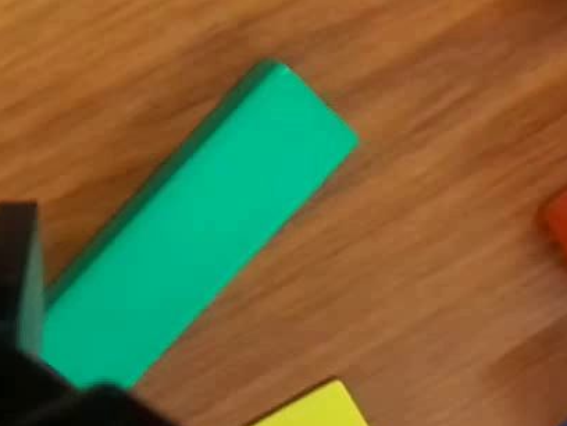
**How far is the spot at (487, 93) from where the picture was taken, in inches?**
~11.4 inches

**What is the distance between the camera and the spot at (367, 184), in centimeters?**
~28.7 centimeters

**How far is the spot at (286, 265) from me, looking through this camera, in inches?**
~11.3 inches

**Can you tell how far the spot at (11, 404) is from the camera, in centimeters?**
~10.2 centimeters

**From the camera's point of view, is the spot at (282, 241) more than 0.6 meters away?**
no

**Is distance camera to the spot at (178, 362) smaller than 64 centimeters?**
yes

